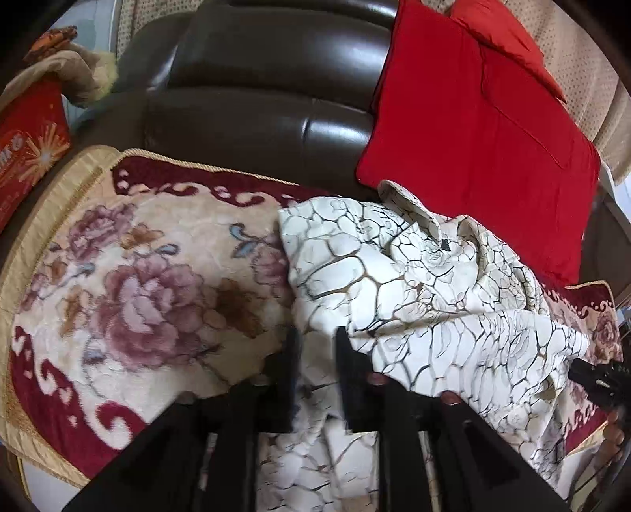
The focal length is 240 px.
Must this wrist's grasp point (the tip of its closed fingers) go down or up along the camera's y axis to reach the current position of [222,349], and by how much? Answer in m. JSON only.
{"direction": "down", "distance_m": 0.035}

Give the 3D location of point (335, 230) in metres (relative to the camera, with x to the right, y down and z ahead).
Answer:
(0.021, -0.046, 0.268)

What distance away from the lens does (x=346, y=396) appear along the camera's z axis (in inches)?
3.14

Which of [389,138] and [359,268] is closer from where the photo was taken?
[359,268]

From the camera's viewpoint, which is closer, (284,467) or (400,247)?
(284,467)

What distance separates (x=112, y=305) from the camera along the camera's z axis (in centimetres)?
18.5

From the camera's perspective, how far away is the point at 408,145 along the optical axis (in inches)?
15.36

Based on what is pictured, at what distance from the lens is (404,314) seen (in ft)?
0.700

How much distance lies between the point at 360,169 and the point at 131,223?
392mm

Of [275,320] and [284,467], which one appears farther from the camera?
[275,320]

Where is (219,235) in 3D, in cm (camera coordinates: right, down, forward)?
(-12.1, -4.6, 28.5)

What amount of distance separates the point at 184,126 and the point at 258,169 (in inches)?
7.73

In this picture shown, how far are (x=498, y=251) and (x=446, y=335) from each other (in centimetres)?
24.2

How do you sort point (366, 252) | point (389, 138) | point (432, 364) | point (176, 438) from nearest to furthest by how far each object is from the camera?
point (176, 438) < point (432, 364) < point (366, 252) < point (389, 138)

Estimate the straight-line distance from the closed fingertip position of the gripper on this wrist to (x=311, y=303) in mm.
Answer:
67

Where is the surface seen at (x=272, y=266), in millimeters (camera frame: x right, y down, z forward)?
(-48, -6, 268)

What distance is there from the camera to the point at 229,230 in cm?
29.1

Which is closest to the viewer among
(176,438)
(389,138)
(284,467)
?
(176,438)

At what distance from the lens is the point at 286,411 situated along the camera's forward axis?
0.072 meters

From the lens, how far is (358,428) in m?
0.067

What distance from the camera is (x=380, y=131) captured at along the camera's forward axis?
388mm

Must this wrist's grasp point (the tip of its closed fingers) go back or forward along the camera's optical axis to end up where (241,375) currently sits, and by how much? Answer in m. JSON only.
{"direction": "forward", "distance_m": 0.054}

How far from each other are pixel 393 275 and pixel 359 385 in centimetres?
16.8

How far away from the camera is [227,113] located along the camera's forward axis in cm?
37.4

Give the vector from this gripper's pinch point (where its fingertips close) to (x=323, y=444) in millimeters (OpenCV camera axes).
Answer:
(6, 100, 23)

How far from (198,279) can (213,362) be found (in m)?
0.096

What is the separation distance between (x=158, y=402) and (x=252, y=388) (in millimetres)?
144
